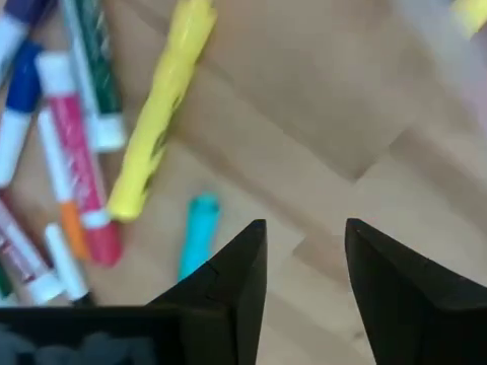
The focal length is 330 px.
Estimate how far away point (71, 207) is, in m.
0.191
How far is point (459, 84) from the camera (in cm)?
16.3
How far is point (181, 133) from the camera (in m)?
0.182
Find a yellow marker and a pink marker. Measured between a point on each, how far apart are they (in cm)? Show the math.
Yellow marker: pixel (194, 15), depth ~ 15.0 cm
Pink marker: pixel (54, 64), depth ~ 16.0 cm
Difference across the image ~ 7.4 cm
Depth difference = 16.0 - 15.0 = 1.0 cm
Straight-line distance = sqrt(difference across the image**2 + depth difference**2) = sqrt(7.4**2 + 1.0**2) = 7.5 cm
